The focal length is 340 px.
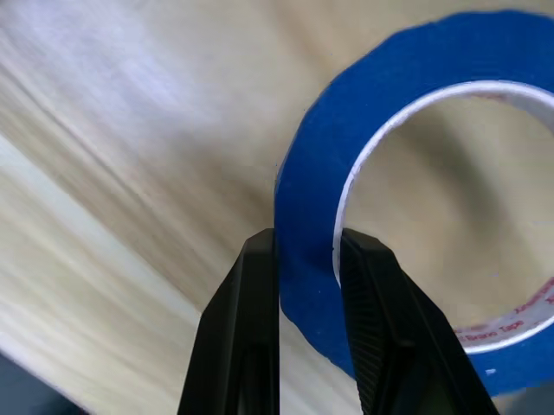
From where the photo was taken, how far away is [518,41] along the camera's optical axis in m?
0.091

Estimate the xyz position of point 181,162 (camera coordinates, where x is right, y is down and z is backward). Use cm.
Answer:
(-3.8, -1.8, -14.2)

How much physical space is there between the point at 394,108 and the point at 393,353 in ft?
0.209

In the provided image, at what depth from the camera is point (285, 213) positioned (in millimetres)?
94

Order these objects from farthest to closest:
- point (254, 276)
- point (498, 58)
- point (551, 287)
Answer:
1. point (551, 287)
2. point (498, 58)
3. point (254, 276)

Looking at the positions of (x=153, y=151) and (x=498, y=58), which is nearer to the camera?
(x=498, y=58)

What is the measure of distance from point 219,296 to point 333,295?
39 mm

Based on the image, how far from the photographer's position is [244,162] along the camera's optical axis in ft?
0.488

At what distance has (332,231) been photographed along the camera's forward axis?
0.312 ft

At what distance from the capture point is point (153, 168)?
5.52 inches

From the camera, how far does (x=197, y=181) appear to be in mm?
145

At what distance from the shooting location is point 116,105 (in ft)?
0.437

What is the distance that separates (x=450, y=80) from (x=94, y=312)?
15.7cm

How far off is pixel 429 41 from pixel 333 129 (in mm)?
35

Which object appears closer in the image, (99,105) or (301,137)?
(301,137)

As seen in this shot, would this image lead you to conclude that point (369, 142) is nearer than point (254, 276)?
No

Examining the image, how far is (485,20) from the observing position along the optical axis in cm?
9.0

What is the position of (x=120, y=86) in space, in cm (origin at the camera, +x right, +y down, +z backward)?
(-5.9, -4.7, -13.2)

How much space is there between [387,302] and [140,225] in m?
0.110

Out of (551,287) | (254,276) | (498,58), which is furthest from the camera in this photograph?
(551,287)

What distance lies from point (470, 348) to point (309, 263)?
5.9 cm

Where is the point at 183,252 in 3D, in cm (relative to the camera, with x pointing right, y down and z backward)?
(-3.8, 2.0, -15.0)

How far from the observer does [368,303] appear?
0.229 feet
